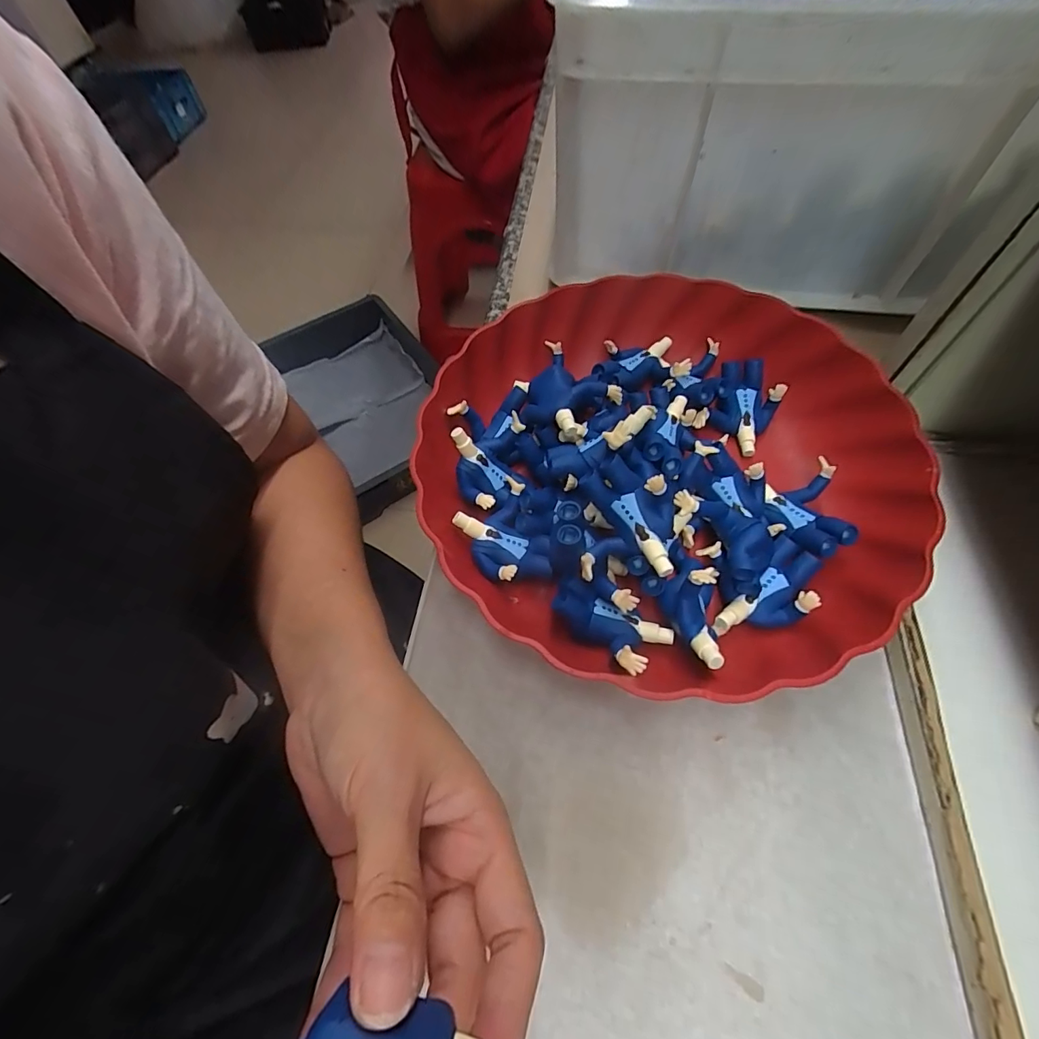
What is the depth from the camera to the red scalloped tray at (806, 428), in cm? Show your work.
Edge pixels: (414, 481), (941, 481)
True size parallel to the image plane ≈ 27.9 cm
Size in pixels = 941 − 414 = 527 px
Focal length ≈ 470 px
Distance = focal length × true size / size in pixels = 470 × 27.9 / 527 = 24.9 cm
